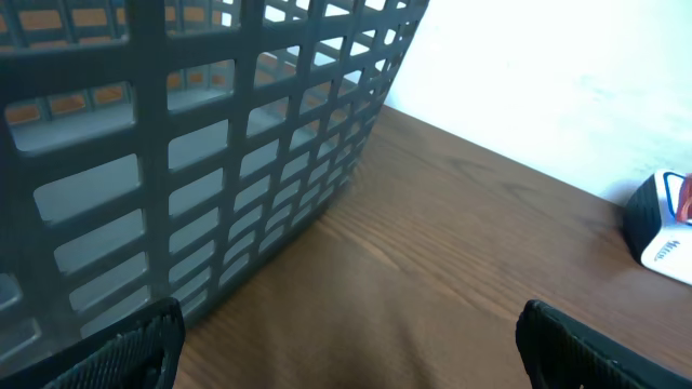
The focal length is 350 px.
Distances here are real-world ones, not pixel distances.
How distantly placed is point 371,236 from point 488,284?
12.3cm

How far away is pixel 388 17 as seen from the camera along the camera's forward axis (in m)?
0.197

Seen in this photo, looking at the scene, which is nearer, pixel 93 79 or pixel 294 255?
pixel 93 79

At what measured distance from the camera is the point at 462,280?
1.105 feet

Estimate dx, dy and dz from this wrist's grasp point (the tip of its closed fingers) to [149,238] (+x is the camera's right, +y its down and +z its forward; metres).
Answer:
(-0.072, -0.018, 0.032)

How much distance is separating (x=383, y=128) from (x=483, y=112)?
163 mm

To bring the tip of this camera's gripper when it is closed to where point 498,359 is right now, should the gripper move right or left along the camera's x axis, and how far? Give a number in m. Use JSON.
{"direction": "right", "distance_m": 0.122}

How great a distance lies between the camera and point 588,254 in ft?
1.386

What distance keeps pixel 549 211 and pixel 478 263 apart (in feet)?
0.625

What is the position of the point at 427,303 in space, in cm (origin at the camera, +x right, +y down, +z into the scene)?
(6.9, 9.4, 30.5)

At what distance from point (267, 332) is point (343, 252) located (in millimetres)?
103

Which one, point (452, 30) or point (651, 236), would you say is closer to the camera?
point (651, 236)

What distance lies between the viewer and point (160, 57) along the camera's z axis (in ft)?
0.294

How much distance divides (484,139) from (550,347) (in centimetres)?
53.9

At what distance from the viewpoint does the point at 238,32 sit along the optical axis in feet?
0.353

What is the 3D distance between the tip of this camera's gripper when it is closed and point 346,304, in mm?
197

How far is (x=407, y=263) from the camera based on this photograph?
1.102ft

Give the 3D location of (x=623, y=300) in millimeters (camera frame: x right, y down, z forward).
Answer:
(294, 113, 372)

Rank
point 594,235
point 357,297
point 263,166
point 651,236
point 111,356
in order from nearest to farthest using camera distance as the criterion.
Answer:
point 111,356, point 263,166, point 357,297, point 651,236, point 594,235

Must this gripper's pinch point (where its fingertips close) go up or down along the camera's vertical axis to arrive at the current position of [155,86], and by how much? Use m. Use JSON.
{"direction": "up", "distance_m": 0.063}

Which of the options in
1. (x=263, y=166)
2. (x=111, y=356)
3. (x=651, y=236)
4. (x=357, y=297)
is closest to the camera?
(x=111, y=356)

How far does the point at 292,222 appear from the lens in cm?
26.9

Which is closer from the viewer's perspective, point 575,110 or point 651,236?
point 651,236

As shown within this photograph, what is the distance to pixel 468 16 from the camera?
1.630ft

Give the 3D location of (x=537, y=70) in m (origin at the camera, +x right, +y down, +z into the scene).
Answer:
(0.270, -0.178, 0.497)

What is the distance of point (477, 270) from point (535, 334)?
0.280 metres

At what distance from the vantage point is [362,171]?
17.18 inches
